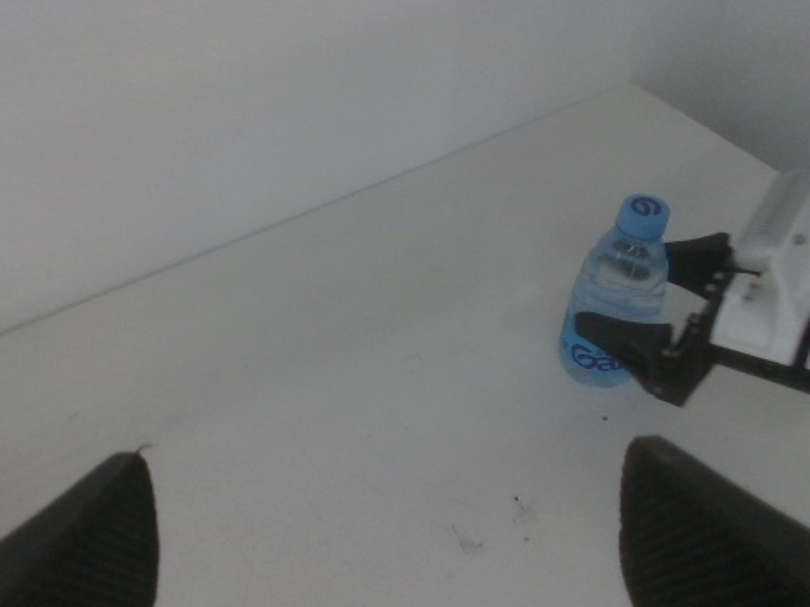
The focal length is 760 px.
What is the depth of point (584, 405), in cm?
58.8
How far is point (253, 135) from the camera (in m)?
0.66
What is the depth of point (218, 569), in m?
0.51
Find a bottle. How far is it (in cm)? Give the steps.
Pixel: (621, 280)
Opposite edges: (576, 278), (661, 301)
Apparent span = √((661 - 576)² + (301 - 278)²) = 88 px
True span ≈ 5.9 cm
Depth = focal length × true span / apparent span = 760 × 5.9 / 88 = 51.0 cm
